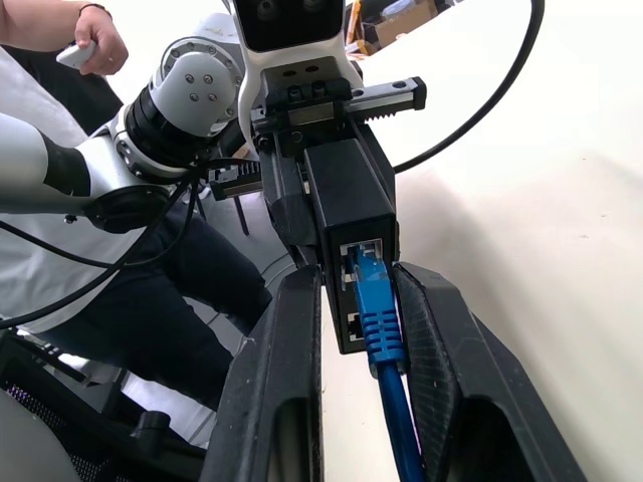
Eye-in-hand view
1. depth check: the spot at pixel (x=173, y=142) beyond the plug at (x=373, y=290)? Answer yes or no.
yes
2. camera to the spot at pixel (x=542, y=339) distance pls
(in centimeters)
Somewhere near 20.0 centimeters.
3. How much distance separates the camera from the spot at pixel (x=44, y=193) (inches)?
Depth: 10.8 inches.
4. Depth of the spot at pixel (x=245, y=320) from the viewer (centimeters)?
Roughly 93.5 centimeters from the viewpoint.
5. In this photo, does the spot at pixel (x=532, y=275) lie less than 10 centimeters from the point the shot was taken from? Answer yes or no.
no
